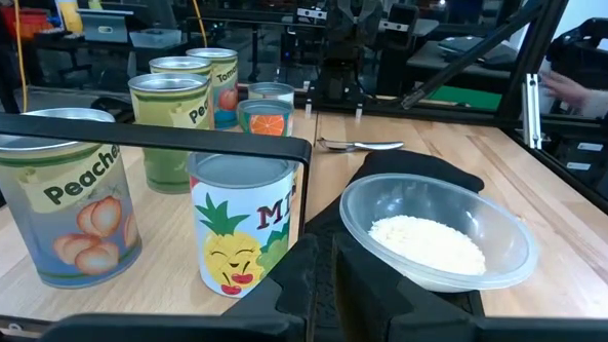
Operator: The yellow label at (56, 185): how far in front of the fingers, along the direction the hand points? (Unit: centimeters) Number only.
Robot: 7.2
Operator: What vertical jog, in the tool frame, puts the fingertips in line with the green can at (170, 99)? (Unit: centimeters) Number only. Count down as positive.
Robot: -3.1
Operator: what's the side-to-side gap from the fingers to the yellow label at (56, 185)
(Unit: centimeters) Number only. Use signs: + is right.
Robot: -13.8
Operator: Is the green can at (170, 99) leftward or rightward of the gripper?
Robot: left
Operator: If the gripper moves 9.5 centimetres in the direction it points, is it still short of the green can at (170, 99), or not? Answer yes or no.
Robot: yes
